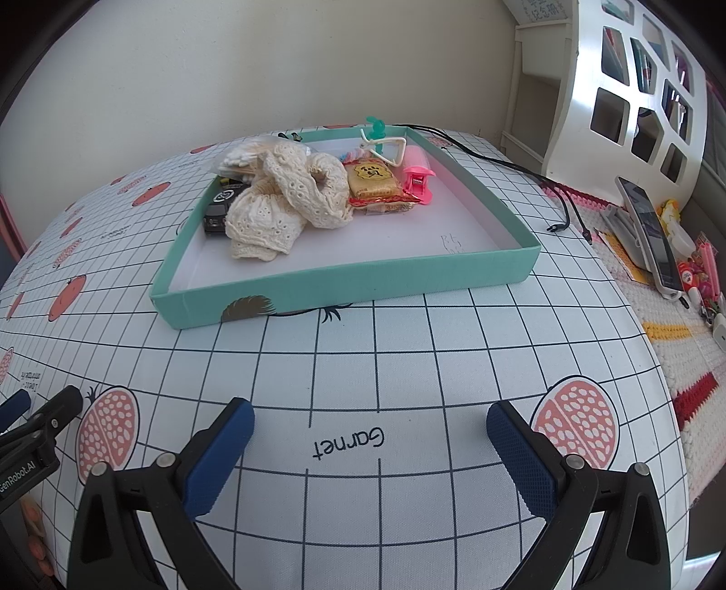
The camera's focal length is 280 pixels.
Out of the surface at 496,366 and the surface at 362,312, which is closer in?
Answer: surface at 496,366
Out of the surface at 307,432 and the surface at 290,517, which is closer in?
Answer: surface at 290,517
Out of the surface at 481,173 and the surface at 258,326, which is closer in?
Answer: surface at 258,326
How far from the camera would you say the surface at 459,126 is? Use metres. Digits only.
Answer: 0.486
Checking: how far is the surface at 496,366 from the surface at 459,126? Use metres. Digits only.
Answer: 0.592
